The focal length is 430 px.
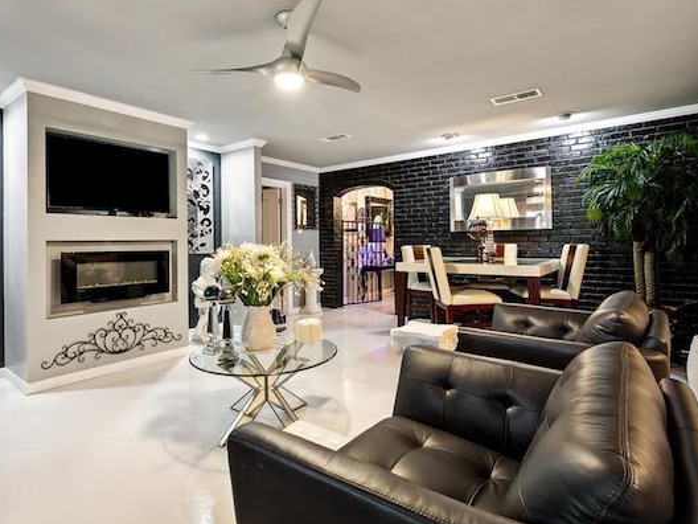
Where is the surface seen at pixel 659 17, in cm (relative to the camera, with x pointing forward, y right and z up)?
(267, 181, 143)

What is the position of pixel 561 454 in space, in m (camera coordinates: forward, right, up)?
(0.85, 0.40, -0.37)

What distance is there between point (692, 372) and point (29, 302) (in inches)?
196

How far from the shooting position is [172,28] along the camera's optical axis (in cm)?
258

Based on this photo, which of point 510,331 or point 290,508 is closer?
point 290,508

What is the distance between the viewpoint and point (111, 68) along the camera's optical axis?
3.08m

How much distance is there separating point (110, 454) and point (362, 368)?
2176 millimetres

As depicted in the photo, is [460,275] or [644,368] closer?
[644,368]

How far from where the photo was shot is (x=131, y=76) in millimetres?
3237

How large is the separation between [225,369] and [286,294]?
434cm

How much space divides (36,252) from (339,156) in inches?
166

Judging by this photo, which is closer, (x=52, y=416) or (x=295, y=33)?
(x=295, y=33)

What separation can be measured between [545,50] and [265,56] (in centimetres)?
192

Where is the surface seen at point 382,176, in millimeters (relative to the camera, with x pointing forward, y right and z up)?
(6761, 508, 1314)

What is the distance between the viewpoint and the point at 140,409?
9.60 feet

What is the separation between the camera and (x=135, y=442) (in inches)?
96.0

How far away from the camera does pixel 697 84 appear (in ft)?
12.5

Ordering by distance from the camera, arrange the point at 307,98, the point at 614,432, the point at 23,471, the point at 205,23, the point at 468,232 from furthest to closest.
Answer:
the point at 468,232 > the point at 307,98 > the point at 205,23 > the point at 23,471 > the point at 614,432

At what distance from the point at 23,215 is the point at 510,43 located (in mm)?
3789

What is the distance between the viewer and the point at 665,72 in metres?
3.52

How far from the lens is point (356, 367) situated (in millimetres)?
3973

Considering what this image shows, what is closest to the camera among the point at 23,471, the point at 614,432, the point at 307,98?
the point at 614,432

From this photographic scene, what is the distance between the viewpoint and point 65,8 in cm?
232
